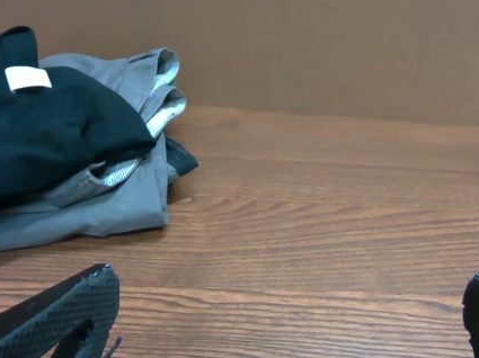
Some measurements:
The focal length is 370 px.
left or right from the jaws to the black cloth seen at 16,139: left
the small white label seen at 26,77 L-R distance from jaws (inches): left 10.3
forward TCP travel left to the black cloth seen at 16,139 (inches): 7.4
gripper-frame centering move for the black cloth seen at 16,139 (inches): left 8.5, down 1.6
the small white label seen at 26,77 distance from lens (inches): 13.9
